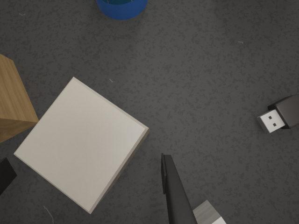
Query: Depth of the point at column 238, row 170 from the viewer? Give it in cm.
Result: 10.8 centimetres.
Query: Distance from camera: which is greater, the plug near column 281, row 115 or the point at column 249, row 12?
Result: The point at column 249, row 12.
Query: Distance of the plug near column 281, row 115 relative to the block near column 82, row 144? Give it in cm.
Result: 12.2 centimetres.
Query: Can you tell how far the point at column 194, row 139 is from the camera? Give it in cm.
Result: 11.2 centimetres.
Query: Need the closer of the point at column 130, row 64 and the block near column 82, row 144 to the camera.
Result: The block near column 82, row 144.
Query: Tell me the distance between the camera and the point at column 291, row 108. Give it in cm.
Result: 10.5 centimetres.
